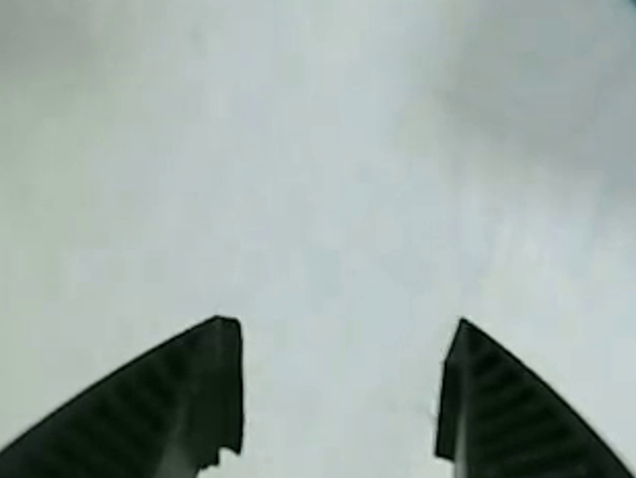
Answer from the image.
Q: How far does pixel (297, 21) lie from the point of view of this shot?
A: around 22.5 cm
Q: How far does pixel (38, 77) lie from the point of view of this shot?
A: around 20.8 cm
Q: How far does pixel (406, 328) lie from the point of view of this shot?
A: around 23.7 cm
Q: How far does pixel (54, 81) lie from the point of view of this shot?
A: around 20.9 cm
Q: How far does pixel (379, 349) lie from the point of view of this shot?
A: around 23.5 cm
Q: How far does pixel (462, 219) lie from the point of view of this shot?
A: around 24.0 cm
